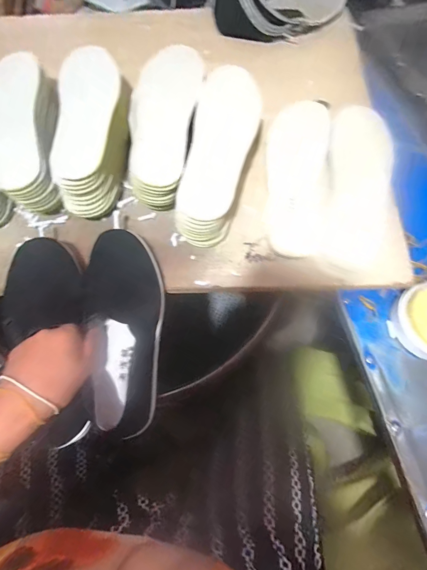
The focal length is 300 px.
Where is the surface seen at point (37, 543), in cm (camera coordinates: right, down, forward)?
(-12.8, 18.7, 21.7)

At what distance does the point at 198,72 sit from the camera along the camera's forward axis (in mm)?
455

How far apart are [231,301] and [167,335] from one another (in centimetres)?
28.0

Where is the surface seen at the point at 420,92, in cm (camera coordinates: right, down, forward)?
(37.9, -35.3, 55.0)

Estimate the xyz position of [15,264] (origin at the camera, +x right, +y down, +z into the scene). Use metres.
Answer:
(-0.249, -0.026, 0.376)

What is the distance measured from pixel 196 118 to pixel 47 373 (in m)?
0.373

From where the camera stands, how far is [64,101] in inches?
16.71

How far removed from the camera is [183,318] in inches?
33.35

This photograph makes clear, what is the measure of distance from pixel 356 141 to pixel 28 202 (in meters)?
0.469

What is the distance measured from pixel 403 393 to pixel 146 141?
18.56 inches

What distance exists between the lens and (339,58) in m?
0.581

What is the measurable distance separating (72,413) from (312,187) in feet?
1.364

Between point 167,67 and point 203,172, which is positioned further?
point 167,67

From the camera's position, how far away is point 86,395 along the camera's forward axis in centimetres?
33.8

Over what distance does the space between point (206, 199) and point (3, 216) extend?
308mm

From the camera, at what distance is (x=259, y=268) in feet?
1.382

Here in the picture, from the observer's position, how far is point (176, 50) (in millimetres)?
465

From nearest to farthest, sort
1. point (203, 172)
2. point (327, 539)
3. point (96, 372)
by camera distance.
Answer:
point (96, 372)
point (203, 172)
point (327, 539)

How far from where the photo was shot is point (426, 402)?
38.8 cm

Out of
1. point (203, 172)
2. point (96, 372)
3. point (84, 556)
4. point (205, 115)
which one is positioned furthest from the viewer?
point (205, 115)

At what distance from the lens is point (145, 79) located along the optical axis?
44.4 cm

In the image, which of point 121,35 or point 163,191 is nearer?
point 163,191

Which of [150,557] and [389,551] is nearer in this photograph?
[150,557]
